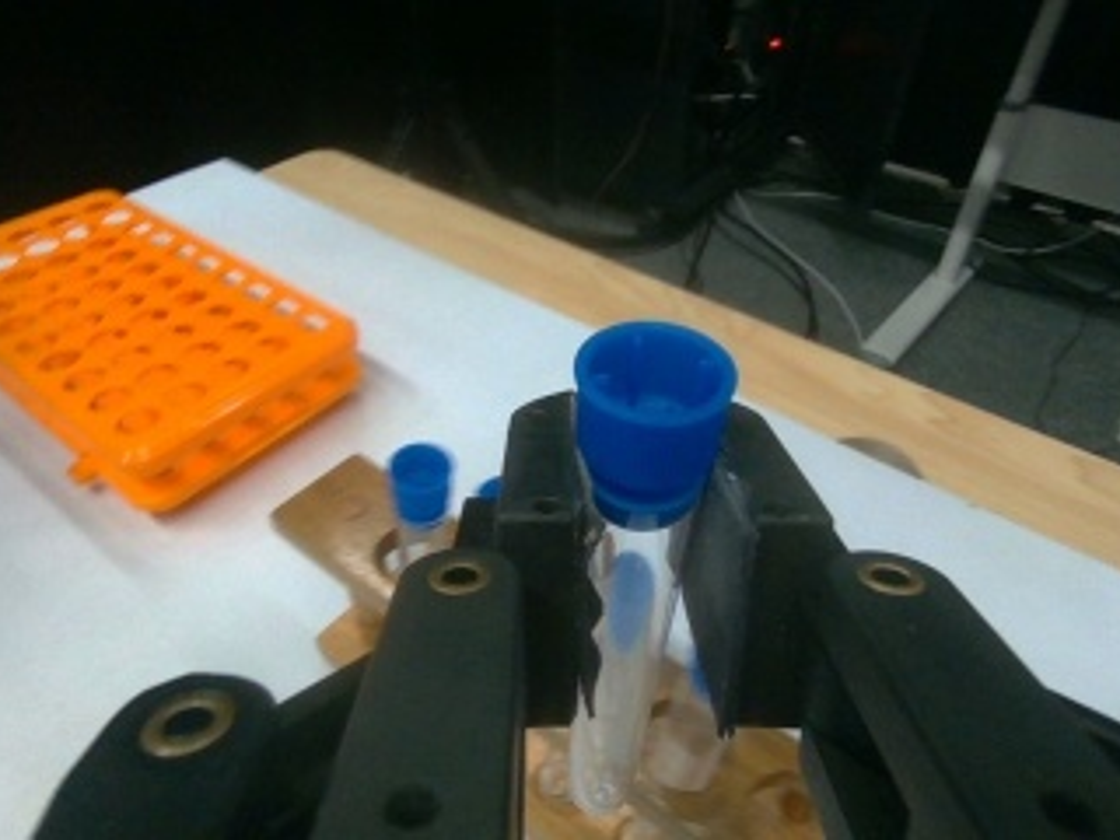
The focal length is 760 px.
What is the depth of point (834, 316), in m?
1.585
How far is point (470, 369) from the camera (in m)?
0.420
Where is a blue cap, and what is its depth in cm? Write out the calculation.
Pixel: (656, 376)
Edges: (656, 323), (656, 526)
Size in the image = 526 - 323 = 203 px
True size ≈ 2.0 cm
Depth = focal length × true size / size in the image = 760 × 2.0 / 203 = 7.5 cm
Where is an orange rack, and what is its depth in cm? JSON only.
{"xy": [162, 351], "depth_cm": 35.3}
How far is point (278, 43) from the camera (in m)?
1.366
